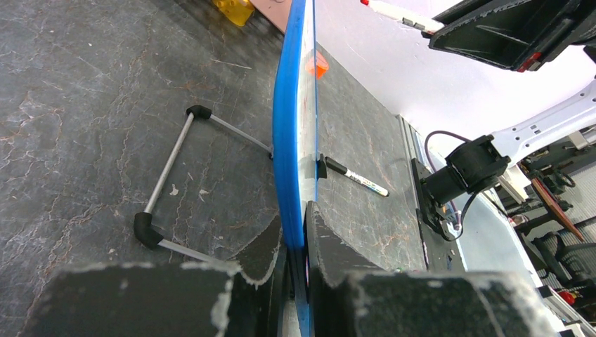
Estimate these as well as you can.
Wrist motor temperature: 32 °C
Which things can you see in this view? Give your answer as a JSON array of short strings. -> ["blue-edged panel", "marker pen", "grey frame with black corners", "dark scuffed surface", "black gripper fingers", "robot arm", "yellow object", "orange object"]
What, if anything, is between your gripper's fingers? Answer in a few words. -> A flat panel with a blue edge
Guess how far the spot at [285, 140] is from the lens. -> 3.1 inches
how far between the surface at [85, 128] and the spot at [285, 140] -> 8.3 inches
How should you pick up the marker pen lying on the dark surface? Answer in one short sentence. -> Grip it gently across the middle of its barrel so that it doesn't roll or slip.
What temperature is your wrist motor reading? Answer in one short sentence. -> The wrist motor is reading 32 °C.
